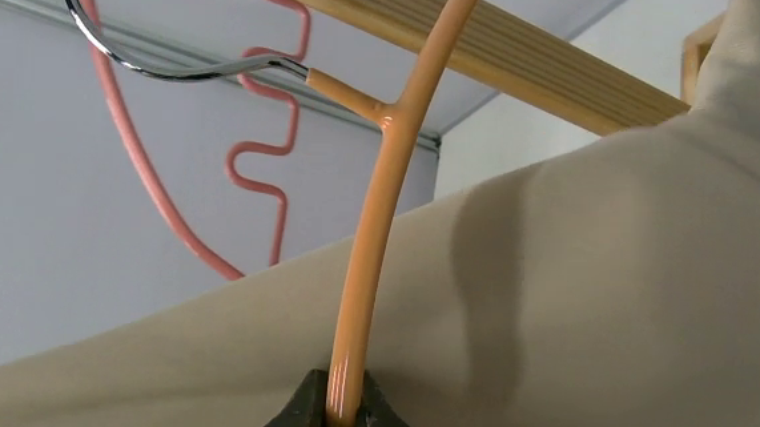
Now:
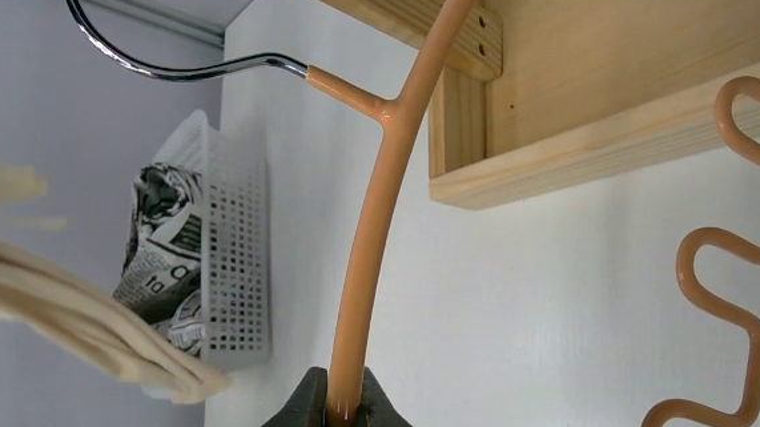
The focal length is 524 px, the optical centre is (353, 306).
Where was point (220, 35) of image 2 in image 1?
[435, 140]
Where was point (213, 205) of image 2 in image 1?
hidden
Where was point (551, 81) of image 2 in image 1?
out of view
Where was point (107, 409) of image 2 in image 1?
out of view
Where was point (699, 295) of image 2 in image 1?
out of view
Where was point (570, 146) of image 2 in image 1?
out of view
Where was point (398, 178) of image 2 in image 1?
moved
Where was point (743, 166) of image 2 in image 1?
out of view
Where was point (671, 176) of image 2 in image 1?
out of view
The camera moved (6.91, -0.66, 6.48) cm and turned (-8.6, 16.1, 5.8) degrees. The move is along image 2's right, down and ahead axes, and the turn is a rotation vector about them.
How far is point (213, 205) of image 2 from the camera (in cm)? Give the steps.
Same point in image 1: hidden, so can't triangulate
Depth ~ 60.6 cm
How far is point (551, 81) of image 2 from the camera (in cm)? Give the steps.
Same point in image 1: out of view, so can't triangulate
Depth ~ 35.0 cm
